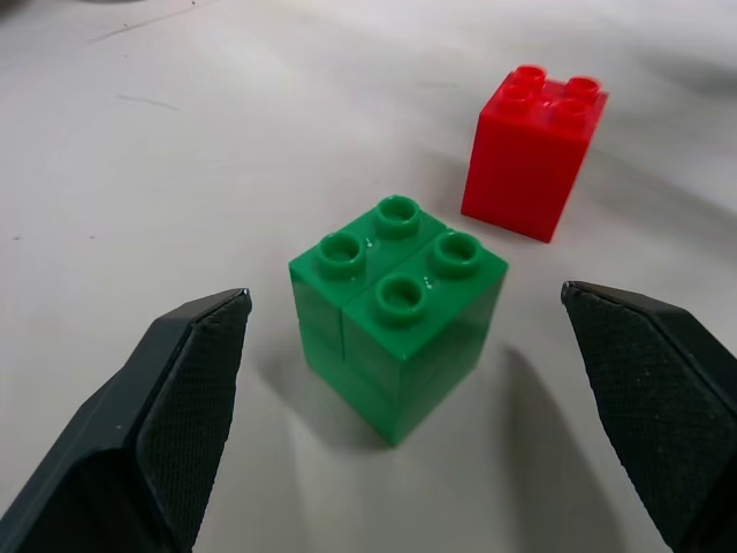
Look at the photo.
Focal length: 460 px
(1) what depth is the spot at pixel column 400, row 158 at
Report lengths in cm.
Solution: 17.7 cm
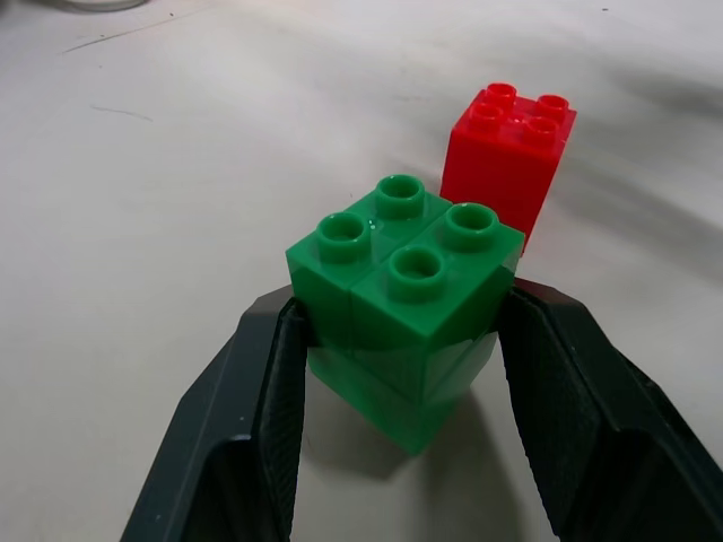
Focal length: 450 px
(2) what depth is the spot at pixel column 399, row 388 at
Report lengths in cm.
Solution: 8.4 cm
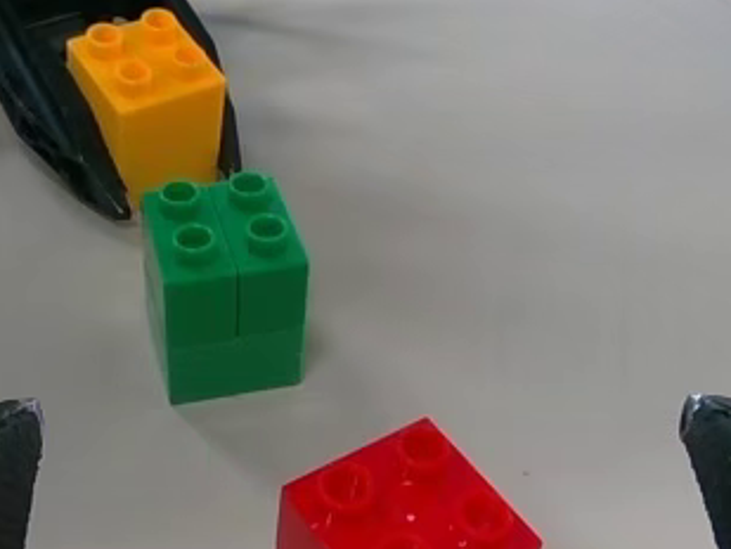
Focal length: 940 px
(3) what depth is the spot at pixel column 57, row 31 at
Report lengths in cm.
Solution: 26.5 cm
